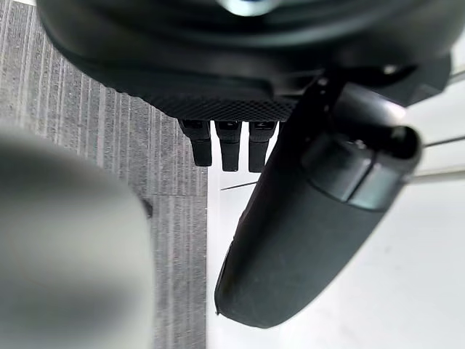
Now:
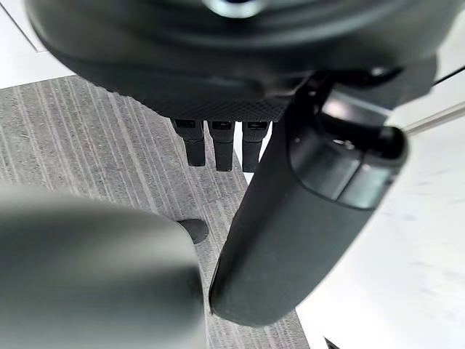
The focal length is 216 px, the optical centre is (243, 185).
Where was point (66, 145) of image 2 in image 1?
[33, 79]
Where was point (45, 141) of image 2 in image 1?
[13, 65]
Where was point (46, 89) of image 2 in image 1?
hidden
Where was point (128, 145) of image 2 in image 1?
[101, 107]
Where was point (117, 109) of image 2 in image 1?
hidden
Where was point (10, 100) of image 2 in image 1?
out of view
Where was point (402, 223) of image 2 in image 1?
hidden
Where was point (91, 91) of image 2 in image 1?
hidden
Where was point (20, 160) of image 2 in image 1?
out of view
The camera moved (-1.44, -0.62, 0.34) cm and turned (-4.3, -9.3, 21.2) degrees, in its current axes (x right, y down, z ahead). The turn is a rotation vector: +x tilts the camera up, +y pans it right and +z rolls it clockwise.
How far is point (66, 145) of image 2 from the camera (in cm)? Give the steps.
In image 1: (33, 79)
Lens distortion: small
Corrected for the turn = (33, 79) rotated by (4.3, 9.3, -21.2) degrees = (65, 144)
Shift in x = 65 - 66 = -1 px, too small to triangulate
Depth by eye: about 56.4 cm
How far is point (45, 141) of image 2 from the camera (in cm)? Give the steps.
In image 1: (13, 65)
Lens distortion: too large to triangulate
Depth by eye: about 55.2 cm
